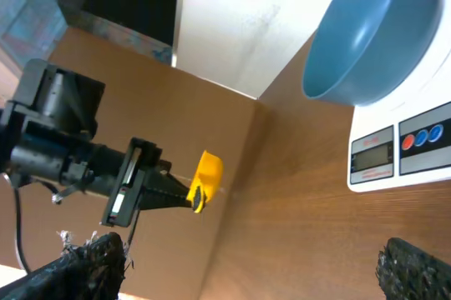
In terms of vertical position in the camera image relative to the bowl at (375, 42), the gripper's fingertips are further down.
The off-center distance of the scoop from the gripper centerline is 5.7 cm left.
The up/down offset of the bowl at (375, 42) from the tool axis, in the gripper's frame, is 6.0 cm up.
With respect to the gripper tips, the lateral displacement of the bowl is 9.6 cm right.
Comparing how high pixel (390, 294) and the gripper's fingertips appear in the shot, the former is lower.
